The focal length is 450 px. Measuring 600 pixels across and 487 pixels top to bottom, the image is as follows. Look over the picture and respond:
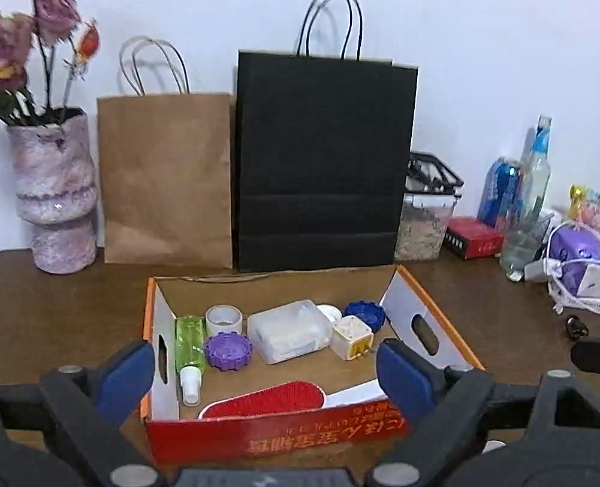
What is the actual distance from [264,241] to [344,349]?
22.5cm

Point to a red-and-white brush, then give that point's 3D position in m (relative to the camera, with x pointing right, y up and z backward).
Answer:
(269, 400), at (-0.028, -0.152, -0.413)

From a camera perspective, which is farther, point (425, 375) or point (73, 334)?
point (73, 334)

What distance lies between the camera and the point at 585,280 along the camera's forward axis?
623 millimetres

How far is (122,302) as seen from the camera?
580 mm

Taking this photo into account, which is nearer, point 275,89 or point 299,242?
point 275,89

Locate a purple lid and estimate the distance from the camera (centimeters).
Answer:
[230, 352], 48.6 centimeters

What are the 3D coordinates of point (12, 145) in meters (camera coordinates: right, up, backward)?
(-0.395, 0.136, -0.517)

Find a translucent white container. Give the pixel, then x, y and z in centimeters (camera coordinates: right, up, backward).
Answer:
(290, 331), at (-1.0, -10.1, -50.7)

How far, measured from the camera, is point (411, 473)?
0.06 m

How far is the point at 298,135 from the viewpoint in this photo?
60.8cm

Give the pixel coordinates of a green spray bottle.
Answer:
(189, 340)

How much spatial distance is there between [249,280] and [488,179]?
54.8cm

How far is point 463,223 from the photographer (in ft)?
2.73

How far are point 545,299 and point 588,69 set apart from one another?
51.3 centimetres

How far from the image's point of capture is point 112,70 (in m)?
0.60

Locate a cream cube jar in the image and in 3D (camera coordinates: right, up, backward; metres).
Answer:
(352, 337), at (0.061, -0.109, -0.511)

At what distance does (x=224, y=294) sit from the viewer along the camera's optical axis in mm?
550

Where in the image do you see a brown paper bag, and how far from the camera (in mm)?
(164, 178), 638 mm

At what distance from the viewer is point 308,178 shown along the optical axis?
638mm

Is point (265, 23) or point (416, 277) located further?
point (416, 277)

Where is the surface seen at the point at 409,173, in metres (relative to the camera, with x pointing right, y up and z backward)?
(0.175, 0.111, -0.695)

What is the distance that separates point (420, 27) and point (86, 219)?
623 millimetres
